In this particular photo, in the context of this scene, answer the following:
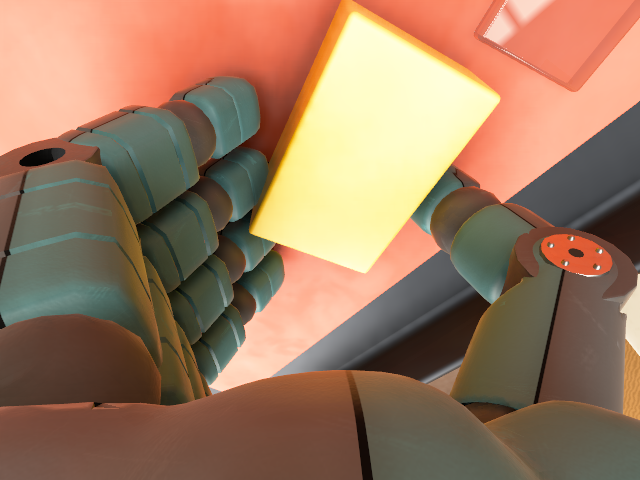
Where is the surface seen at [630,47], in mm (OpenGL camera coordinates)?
(121, 75, -147)

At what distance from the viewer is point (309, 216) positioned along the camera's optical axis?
0.498ft

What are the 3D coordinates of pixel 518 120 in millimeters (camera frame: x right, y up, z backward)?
(87, 52, -164)

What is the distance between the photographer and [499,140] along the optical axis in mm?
170

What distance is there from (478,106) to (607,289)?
2.66 inches

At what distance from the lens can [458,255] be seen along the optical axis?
0.135 metres

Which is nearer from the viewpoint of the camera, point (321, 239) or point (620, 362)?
point (620, 362)

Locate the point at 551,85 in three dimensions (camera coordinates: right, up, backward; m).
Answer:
(0.096, 0.064, -0.155)

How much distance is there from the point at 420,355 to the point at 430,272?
0.196 feet

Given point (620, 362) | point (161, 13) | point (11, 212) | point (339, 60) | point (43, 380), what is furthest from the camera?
point (161, 13)

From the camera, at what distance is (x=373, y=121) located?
0.419 feet

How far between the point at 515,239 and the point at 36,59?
7.32 inches

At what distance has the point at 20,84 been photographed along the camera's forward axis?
0.491 ft

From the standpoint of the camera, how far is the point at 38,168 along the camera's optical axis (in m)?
0.081

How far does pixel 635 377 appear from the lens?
133.1cm

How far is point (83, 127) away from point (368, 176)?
3.60 inches

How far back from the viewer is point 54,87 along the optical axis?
0.494ft

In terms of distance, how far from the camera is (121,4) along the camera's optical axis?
0.134 meters

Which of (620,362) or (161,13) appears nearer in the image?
(620,362)

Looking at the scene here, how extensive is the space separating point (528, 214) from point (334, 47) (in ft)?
0.279

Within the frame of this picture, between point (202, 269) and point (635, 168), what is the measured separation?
0.704ft

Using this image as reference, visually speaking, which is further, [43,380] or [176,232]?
[176,232]

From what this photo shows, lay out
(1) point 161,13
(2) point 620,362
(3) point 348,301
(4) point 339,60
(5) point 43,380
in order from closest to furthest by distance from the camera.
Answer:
(5) point 43,380 < (2) point 620,362 < (4) point 339,60 < (1) point 161,13 < (3) point 348,301
